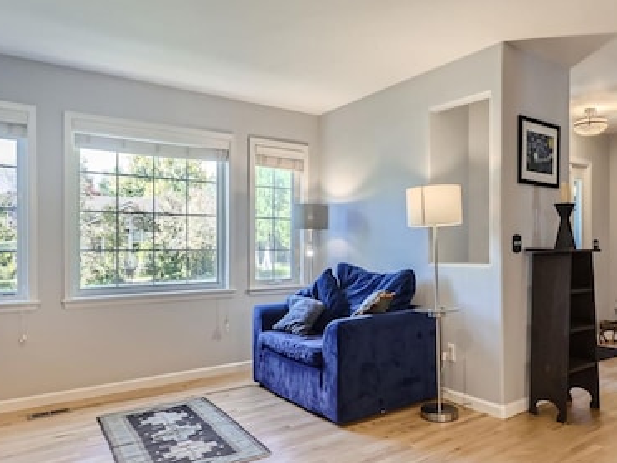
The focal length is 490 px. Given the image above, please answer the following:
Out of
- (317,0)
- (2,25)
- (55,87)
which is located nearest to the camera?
(317,0)

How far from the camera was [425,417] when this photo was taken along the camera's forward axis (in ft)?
10.4

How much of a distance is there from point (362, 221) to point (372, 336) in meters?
1.46

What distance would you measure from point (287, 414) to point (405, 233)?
1.65 meters

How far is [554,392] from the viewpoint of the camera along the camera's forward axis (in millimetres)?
3015

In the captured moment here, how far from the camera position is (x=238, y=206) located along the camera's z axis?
183 inches

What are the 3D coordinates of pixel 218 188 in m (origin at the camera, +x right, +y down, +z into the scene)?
(-0.80, -0.39, 4.65)

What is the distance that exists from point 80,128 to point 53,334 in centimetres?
156

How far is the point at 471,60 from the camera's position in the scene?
335 cm

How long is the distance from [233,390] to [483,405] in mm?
1938

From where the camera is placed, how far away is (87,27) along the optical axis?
3.26 meters

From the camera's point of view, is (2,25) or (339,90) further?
(339,90)

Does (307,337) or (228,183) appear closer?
(307,337)

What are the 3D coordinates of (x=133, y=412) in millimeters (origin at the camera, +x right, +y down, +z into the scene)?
(-1174, 1248, 3556)

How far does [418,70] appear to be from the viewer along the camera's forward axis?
147 inches

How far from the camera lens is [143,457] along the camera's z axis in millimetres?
2808

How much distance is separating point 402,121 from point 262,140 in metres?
1.43

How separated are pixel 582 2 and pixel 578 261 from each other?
5.58 ft

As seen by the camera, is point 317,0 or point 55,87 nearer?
point 317,0

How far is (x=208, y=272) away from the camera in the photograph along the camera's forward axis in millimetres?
4619

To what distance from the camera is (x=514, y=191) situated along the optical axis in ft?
10.5

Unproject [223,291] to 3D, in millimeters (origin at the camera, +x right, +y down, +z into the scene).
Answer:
(-738, 542, 4558)

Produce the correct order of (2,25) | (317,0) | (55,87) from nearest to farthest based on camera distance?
1. (317,0)
2. (2,25)
3. (55,87)
